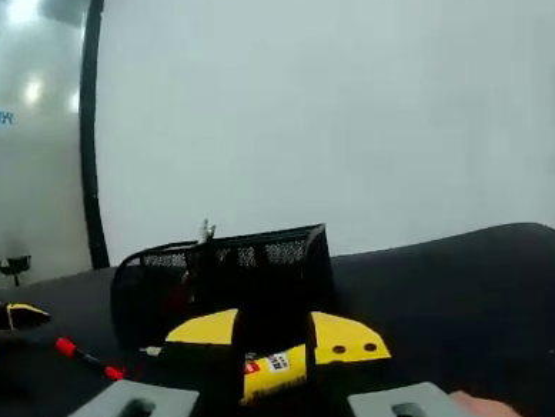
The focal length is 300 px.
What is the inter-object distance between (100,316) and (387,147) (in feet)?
1.99

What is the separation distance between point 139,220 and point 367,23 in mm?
848

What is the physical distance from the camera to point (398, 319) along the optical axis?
26.3cm

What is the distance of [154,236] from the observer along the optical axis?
0.86m

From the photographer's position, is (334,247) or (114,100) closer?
(334,247)

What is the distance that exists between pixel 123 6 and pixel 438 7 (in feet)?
3.74

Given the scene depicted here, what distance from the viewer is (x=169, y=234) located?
0.83 metres

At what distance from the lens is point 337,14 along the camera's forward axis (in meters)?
0.58

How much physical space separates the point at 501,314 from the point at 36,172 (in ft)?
3.89

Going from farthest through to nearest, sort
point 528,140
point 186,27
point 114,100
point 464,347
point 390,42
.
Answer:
point 114,100 > point 186,27 > point 390,42 > point 528,140 > point 464,347

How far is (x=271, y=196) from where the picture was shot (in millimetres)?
685

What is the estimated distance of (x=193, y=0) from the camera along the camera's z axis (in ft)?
2.44

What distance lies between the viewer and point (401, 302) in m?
0.30

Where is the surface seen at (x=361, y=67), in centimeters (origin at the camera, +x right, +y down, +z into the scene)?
(18.0, -29.5, 57.2)

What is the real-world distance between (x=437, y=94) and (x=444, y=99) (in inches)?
0.68

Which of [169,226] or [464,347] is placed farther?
[169,226]

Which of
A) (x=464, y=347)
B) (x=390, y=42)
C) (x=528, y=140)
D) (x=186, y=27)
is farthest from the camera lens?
(x=186, y=27)

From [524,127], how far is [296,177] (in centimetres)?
51.0

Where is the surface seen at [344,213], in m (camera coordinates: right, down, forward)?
(0.140, 0.012, 0.619)

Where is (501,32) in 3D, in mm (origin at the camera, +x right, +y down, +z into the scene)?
(476, -354, 419)

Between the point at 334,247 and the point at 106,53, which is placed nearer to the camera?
the point at 334,247

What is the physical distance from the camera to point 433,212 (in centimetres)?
54.4

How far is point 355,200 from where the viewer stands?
1.990 feet
